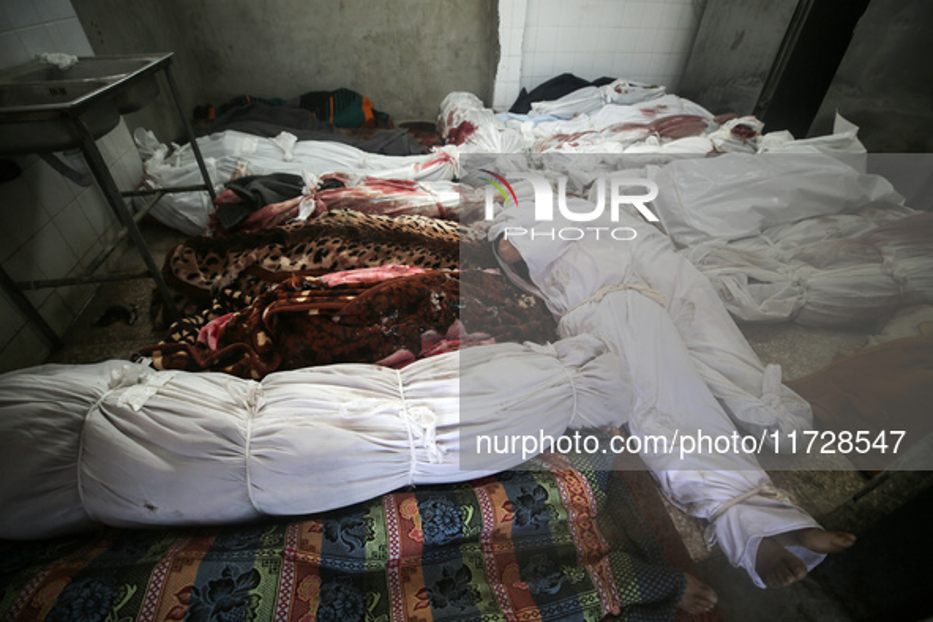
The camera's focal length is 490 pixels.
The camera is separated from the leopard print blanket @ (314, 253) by 188 cm.
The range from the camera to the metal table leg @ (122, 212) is 166 cm.
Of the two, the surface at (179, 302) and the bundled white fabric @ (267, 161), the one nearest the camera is the surface at (179, 302).
